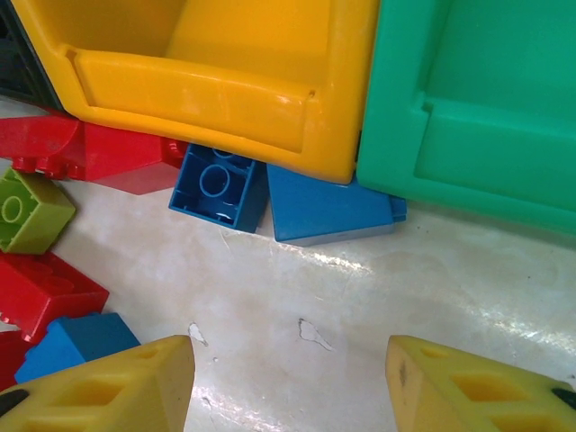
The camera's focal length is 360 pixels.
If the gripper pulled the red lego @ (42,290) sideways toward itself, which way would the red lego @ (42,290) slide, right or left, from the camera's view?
Right

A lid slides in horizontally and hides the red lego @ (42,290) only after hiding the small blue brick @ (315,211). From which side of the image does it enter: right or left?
Right

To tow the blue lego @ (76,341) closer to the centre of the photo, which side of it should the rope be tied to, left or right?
Right

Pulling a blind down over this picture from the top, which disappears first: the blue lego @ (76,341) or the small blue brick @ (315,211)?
The small blue brick

